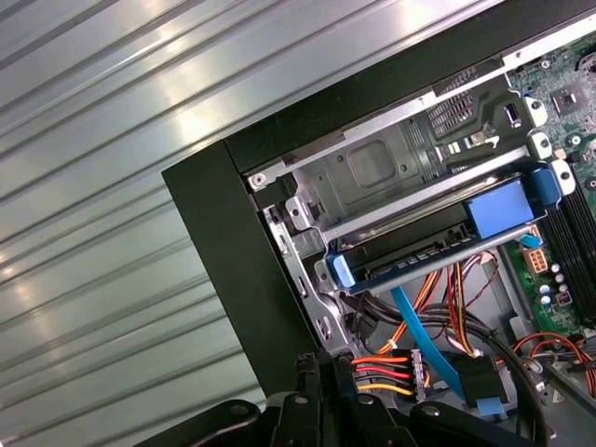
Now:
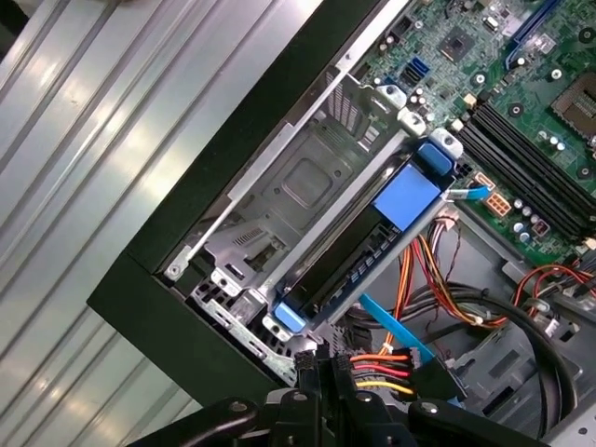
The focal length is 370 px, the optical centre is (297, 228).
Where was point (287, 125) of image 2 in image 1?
[431, 93]
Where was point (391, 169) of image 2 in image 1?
[493, 179]
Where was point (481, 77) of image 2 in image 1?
[577, 139]
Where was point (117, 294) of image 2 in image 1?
[196, 178]
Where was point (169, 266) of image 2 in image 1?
[256, 174]
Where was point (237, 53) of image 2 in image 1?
[362, 13]
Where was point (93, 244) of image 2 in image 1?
[142, 130]
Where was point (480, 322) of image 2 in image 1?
[477, 355]
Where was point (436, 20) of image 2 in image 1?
[562, 67]
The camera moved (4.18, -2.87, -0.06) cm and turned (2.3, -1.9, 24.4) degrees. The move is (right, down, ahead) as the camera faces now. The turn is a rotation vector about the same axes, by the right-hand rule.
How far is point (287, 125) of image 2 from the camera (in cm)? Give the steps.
In image 1: (431, 93)
Lens distortion: small
Corrected for the turn = (431, 93) rotated by (-2.3, 1.9, -24.4) degrees = (378, 63)
Parallax in x = 378 - 287 = 91 px
Pixels from centre = 378 - 297 = 81 px
Depth = (focal length · move right - pixels from centre · move ahead) / parallax = (370 · 4.18 - 81 · (-0.06)) / 91 = (1546.6 - (-4.86)) / 91 = 1551.46 / 91 = 17.0 cm
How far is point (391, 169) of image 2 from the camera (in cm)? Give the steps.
In image 1: (493, 179)
Lens distortion: small
Corrected for the turn = (493, 179) rotated by (-2.3, 1.9, -24.4) degrees = (472, 113)
Parallax in x = 472 - 391 = 81 px
Pixels from centre = 472 - 297 = 175 px
Depth = (focal length · move right - pixels from centre · move ahead) / parallax = (370 · 4.18 - 175 · (-0.06)) / 81 = (1546.6 - (-10.5)) / 81 = 1557.1 / 81 = 19.2 cm
